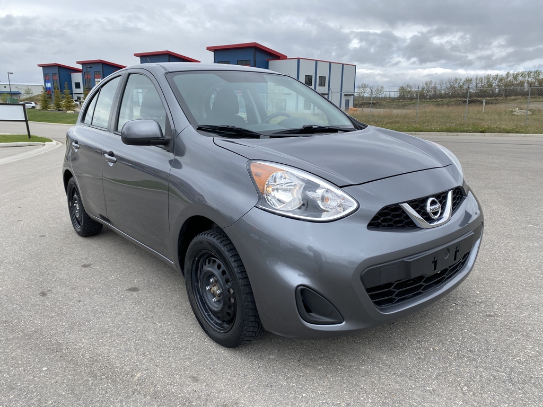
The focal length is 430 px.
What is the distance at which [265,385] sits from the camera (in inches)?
85.6

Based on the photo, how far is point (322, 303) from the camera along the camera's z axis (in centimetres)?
202

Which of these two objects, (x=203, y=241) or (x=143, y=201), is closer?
(x=203, y=241)

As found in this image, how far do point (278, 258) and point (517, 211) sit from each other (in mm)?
4356

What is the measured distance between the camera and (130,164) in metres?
3.11

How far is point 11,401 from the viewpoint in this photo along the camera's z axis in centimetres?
207

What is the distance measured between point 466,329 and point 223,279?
1.52m

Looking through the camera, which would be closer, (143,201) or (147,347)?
(147,347)

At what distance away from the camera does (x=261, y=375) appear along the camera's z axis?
2254 millimetres

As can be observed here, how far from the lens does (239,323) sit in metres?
2.30

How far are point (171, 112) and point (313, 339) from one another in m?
1.71

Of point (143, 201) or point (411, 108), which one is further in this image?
point (411, 108)

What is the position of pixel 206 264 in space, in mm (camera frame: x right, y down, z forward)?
(-386, 361, 2543)

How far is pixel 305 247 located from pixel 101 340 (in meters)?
1.49

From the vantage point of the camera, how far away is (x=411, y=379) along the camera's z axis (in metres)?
2.18

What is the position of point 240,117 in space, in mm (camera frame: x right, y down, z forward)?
(-219, -608, 3020)

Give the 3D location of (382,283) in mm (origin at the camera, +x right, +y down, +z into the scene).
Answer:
(526, 380, 2035)

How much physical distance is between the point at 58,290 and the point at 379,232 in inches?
101

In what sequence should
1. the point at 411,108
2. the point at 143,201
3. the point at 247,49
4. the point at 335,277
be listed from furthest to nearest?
the point at 247,49
the point at 411,108
the point at 143,201
the point at 335,277

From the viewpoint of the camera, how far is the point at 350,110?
27.3 m

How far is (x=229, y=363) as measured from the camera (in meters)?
2.36

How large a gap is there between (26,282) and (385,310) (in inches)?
113

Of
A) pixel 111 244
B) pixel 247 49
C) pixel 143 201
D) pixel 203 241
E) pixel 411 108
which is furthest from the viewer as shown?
pixel 247 49
